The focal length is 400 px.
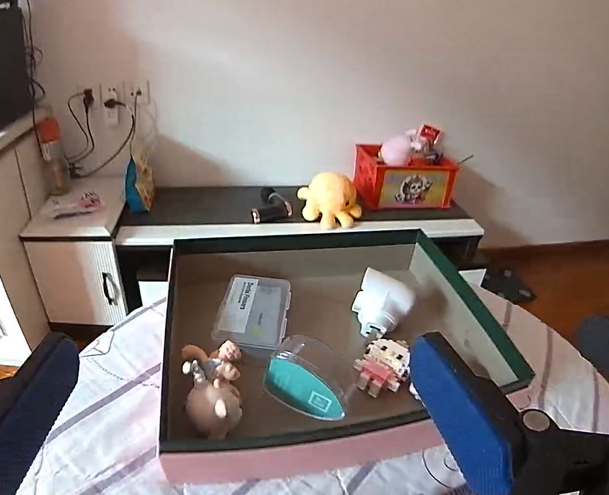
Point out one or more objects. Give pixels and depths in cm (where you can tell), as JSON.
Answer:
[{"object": "low cabinet", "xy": [296, 225]}, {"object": "yellow plush", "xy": [328, 199], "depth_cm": 119.9}, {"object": "pig figurine", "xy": [214, 387], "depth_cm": 26.3}, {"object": "pink box", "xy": [335, 452], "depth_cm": 24.1}, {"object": "red box", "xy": [406, 182], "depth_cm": 131.7}, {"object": "teal insert", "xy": [305, 380], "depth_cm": 27.8}]

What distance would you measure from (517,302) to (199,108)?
1522mm

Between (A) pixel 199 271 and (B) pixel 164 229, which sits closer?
(A) pixel 199 271

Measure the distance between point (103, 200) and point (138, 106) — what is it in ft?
1.140

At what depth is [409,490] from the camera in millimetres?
246

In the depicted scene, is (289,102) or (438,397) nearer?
(438,397)

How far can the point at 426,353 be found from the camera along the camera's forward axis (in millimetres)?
105

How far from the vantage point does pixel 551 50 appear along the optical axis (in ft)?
4.567

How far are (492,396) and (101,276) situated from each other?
1.179 metres

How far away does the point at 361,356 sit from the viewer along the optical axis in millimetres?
355

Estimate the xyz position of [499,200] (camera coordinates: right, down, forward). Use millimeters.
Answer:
(925, -203, 1718)

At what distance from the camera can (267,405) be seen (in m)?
0.297

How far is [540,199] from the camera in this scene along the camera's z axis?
1.776 meters

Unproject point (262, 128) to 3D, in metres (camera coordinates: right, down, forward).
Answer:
(-0.138, -0.410, 1.339)

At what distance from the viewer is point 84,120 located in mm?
1159

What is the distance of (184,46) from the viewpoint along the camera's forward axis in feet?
3.732

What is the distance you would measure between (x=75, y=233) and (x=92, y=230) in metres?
0.052

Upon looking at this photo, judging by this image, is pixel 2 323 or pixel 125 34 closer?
pixel 2 323
